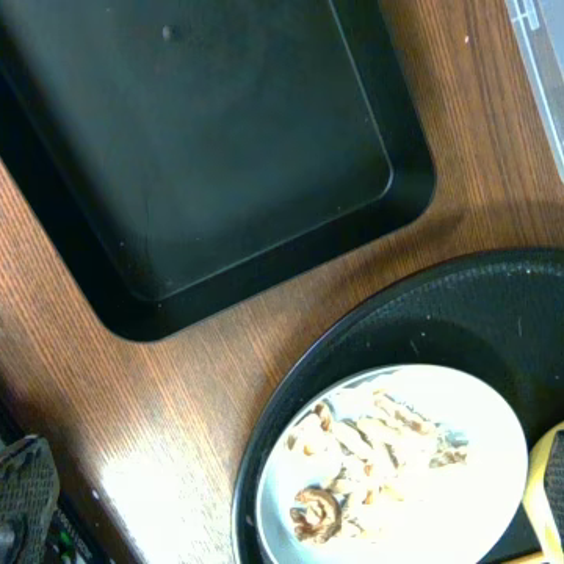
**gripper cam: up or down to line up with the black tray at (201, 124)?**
up

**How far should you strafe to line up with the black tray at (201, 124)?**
5.6 cm to the left

